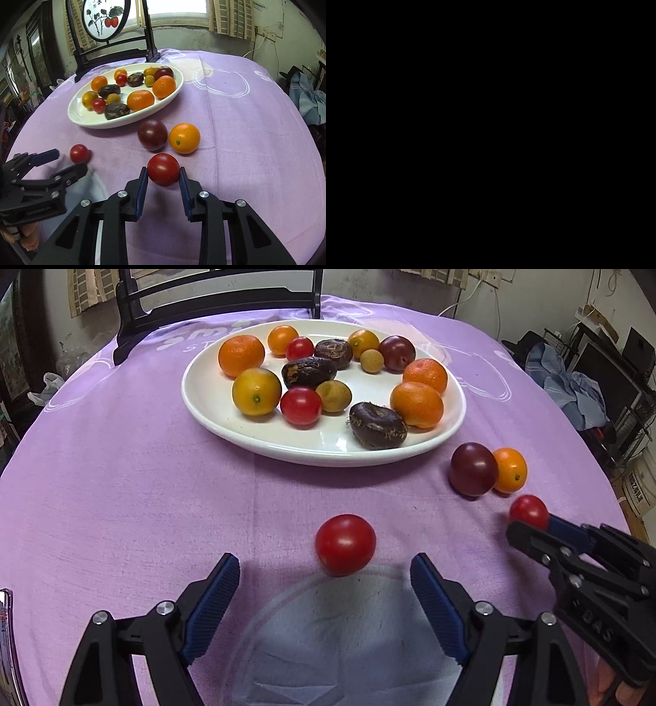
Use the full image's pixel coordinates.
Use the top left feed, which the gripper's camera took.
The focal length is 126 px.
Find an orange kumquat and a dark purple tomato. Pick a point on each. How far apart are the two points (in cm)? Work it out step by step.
Orange kumquat: at (184, 138), depth ≈ 13.8 cm
Dark purple tomato: at (152, 134), depth ≈ 14.5 cm
Offset in the image plane ≈ 3.6 cm
Depth offset = 14.5 - 13.8 = 0.7 cm
Total distance = sqrt(offset in the image plane^2 + depth offset^2) = sqrt(3.6^2 + 0.7^2) = 3.7 cm
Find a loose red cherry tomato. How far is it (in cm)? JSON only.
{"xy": [79, 153], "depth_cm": 14.5}
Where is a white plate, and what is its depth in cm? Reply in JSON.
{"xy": [91, 124], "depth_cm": 15.6}
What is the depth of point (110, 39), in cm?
31.9
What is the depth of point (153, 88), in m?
0.210
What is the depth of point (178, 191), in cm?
12.9
